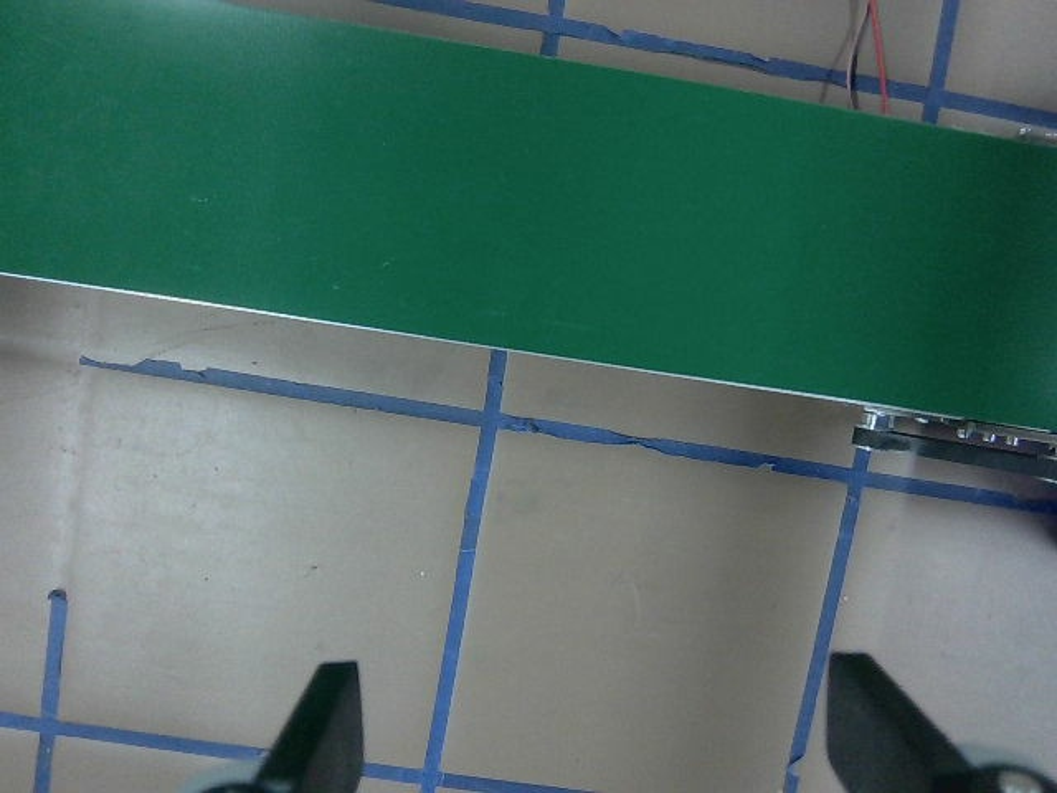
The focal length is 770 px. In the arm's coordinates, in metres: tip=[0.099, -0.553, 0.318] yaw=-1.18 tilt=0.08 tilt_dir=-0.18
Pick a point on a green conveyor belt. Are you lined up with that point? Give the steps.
Green conveyor belt: pixel (203, 149)
Going straight down, the gripper lands at: (530, 466)
Gap right in the image ~ -0.164 m
Gap up in the image ~ 0.178 m
Image right, in the arm's axes = (cos(yaw), sin(yaw)) = (cos(-1.18), sin(-1.18)) = (0.381, -0.925)
Image up, in the arm's axes = (-sin(yaw), cos(yaw)) = (0.925, 0.381)
Move = gap right * image right + gap up * image up = -0.164 * (0.381, -0.925) + 0.178 * (0.925, 0.381) = (0.102, 0.220) m
Goal = tip + move = (0.099, -0.553) + (0.102, 0.220) = (0.201, -0.333) m
Length of the move = sqrt(0.102**2 + 0.220**2) = 0.242 m
Lined up (within 0.02 m)? 0.242 >= 0.02, so no
